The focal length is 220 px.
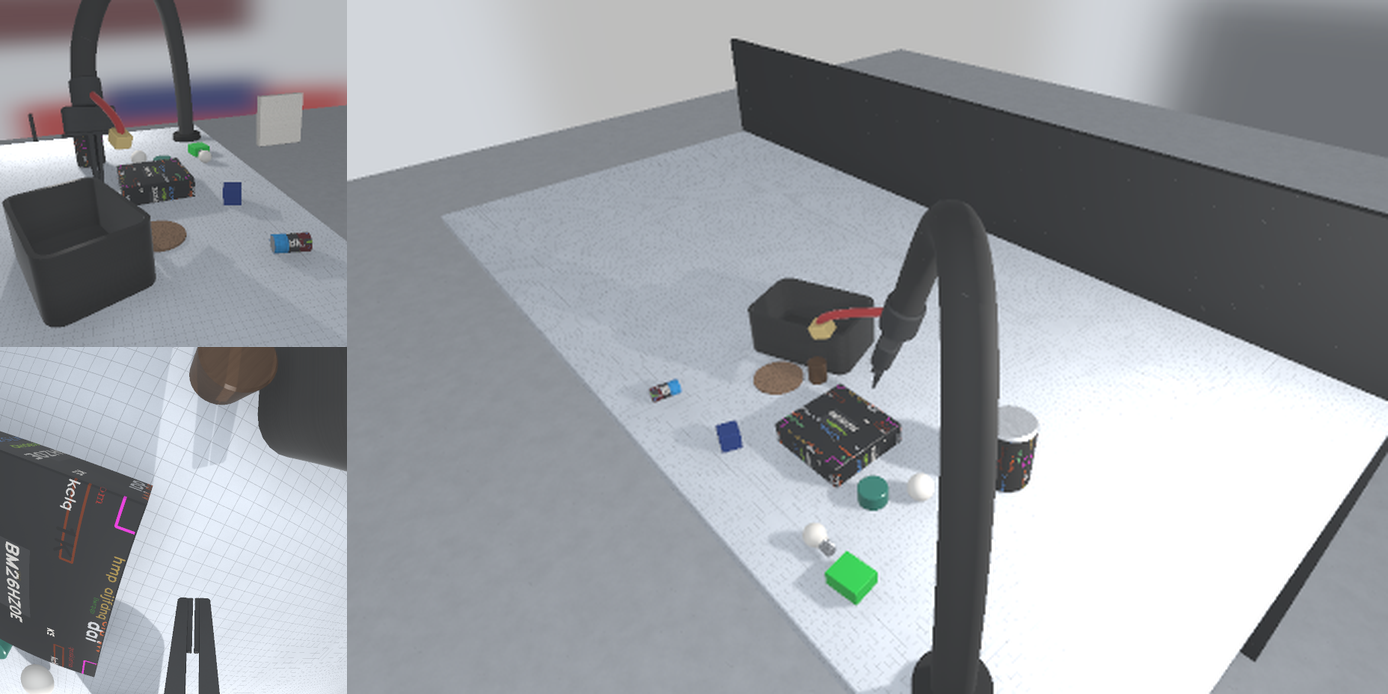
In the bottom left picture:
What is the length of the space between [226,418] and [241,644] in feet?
0.616

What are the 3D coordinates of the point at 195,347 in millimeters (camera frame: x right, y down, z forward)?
(10, -96, 99)

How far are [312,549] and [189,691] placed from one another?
20.9 cm

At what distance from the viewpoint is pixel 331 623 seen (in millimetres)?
181

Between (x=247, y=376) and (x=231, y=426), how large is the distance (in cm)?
4.4

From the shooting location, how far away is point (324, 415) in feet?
0.188

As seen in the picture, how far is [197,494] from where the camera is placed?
5.07 inches

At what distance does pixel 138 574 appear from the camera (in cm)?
14.7

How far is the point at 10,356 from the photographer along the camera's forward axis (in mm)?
92

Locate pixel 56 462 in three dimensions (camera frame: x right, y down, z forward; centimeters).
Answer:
(-5.6, -2.7, 9.4)

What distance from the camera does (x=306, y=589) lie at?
15.9 cm

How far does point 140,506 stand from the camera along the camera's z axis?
0.090 meters

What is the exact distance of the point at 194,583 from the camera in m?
0.151

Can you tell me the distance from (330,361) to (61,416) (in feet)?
0.431

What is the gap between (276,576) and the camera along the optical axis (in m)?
0.152

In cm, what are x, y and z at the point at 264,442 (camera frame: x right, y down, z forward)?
(5.2, -4.6, 11.9)

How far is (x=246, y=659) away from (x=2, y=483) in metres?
0.244
